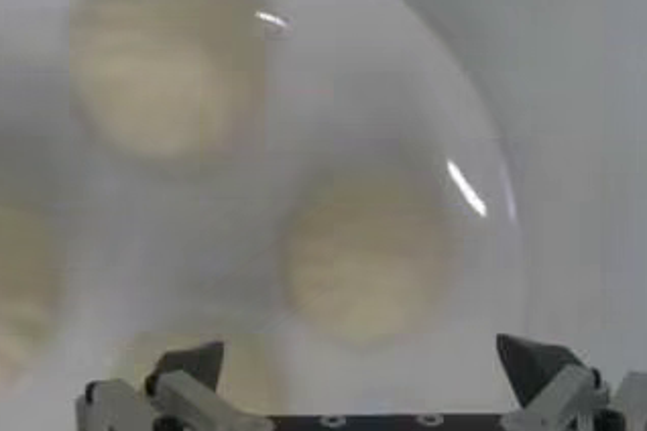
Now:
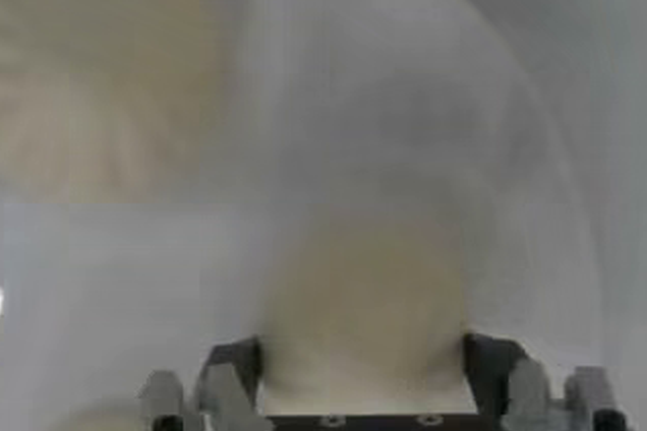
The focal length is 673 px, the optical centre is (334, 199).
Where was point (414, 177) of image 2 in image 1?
[395, 145]
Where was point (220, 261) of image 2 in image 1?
[263, 209]
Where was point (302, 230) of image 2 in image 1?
[320, 185]
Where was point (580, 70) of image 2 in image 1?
[496, 73]
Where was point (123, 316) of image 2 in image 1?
[194, 252]
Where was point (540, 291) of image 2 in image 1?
[485, 225]
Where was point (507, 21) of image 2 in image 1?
[446, 39]
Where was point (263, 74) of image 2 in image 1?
[291, 70]
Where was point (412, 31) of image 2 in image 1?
[393, 41]
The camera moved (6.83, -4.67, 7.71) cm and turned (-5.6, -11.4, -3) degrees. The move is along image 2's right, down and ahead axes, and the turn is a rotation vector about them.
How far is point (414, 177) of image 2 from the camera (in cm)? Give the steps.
In image 1: (395, 145)
Lens distortion: small
Corrected for the turn = (395, 145) rotated by (5.6, 11.4, 3) degrees = (541, 81)
Shift in x = 541 - 414 = 127 px
Pixels from centre = 541 - 334 = 207 px
Depth = (focal length · move right - pixels from centre · move ahead) / shift = (673 · 6.83 - 207 · 7.71) / 127 = (4596.59 - 1595.97) / 127 = 3000.62 / 127 = 23.6 cm
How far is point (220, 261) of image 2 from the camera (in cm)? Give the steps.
In image 1: (263, 209)
Lens distortion: small
Corrected for the turn = (263, 209) rotated by (5.6, 11.4, 3) degrees = (399, 143)
Shift in x = 399 - 220 = 179 px
Pixels from centre = 399 - 334 = 65 px
Depth = (focal length · move right - pixels from centre · move ahead) / shift = (673 · 6.83 - 65 · 7.71) / 179 = (4596.59 - 501.15) / 179 = 4095.44 / 179 = 22.9 cm
